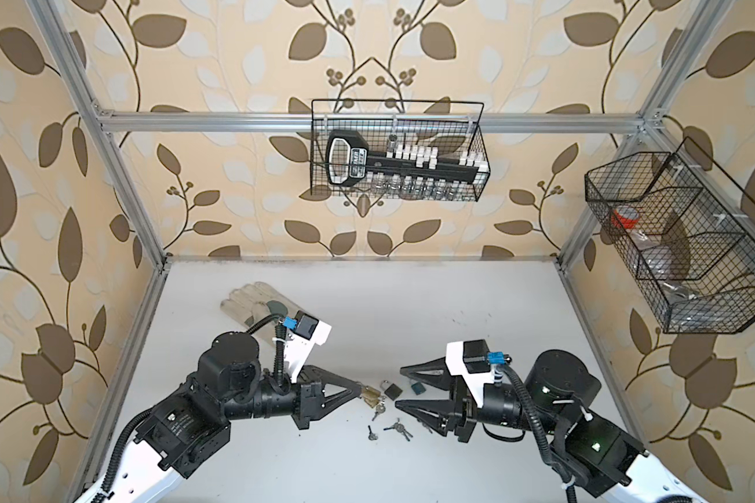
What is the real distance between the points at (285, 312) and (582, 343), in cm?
74.5
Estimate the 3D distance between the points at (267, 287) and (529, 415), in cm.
85.8
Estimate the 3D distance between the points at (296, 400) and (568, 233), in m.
1.000
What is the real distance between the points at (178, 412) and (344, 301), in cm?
68.5
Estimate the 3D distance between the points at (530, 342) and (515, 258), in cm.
31.1
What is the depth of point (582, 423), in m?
0.529
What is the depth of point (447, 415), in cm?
53.3
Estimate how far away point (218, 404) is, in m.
0.501
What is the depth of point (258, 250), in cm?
124.9
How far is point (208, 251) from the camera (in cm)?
126.6
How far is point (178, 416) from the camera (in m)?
0.494
